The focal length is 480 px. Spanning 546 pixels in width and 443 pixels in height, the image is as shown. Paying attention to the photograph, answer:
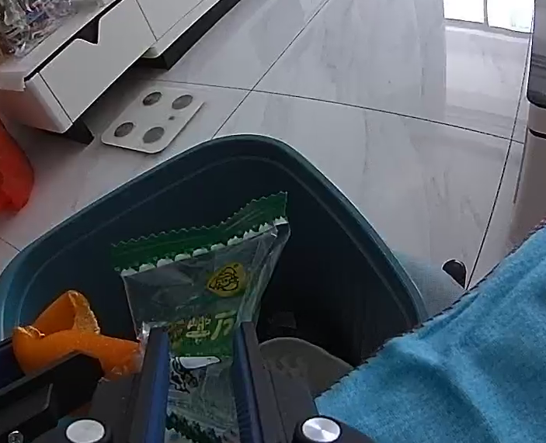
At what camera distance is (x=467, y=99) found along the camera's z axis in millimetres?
1254

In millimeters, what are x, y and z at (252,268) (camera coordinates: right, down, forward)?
(-6, 14, 140)

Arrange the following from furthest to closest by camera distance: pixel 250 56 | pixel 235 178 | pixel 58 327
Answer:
pixel 250 56 > pixel 235 178 > pixel 58 327

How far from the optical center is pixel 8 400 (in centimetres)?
11.9

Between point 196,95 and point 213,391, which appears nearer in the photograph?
point 213,391

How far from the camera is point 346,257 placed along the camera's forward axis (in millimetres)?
233

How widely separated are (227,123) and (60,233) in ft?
3.88

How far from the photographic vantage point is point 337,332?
0.30 metres

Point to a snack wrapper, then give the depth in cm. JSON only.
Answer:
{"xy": [206, 302], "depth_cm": 13.8}

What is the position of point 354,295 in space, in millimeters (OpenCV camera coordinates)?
(43, 38, 245)

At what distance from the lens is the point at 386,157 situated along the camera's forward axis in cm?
118.0

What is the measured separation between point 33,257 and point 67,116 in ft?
4.31

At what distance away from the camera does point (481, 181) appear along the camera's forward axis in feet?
3.49

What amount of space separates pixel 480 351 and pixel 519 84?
1401 mm

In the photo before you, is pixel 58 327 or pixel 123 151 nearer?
pixel 58 327

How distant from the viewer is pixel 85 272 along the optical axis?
274mm

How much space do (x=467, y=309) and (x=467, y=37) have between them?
62.75 inches

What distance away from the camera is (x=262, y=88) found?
1486 millimetres
